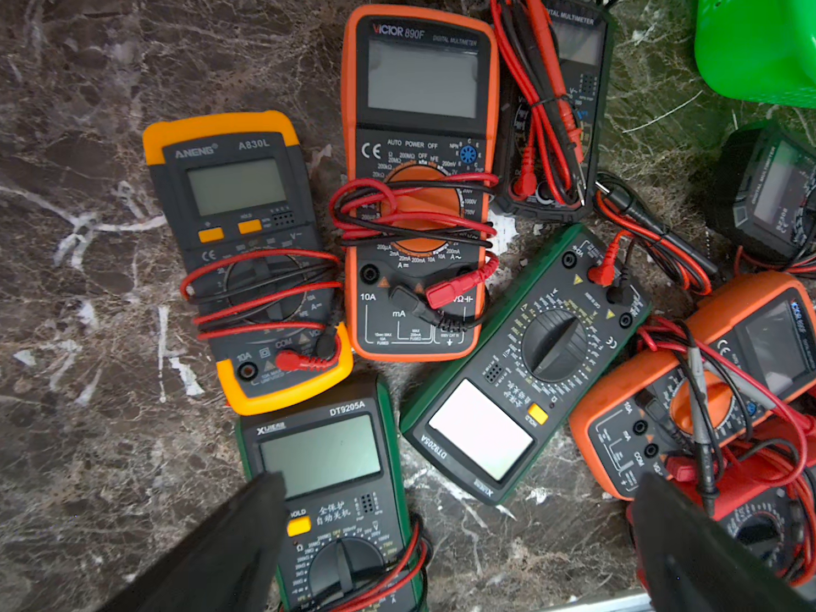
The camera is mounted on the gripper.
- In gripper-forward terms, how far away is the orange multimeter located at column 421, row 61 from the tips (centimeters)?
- 15.3 cm.
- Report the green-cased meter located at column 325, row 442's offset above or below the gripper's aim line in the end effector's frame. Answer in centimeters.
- Down 8.5 cm.
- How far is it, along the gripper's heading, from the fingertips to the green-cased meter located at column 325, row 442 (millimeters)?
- 91 mm.
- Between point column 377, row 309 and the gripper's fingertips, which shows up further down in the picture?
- The gripper's fingertips.
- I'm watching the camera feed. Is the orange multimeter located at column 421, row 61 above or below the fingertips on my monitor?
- Above.
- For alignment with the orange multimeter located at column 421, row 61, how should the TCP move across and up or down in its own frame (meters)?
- Left 0.019 m; up 0.098 m.
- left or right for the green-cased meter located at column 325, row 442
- Left.
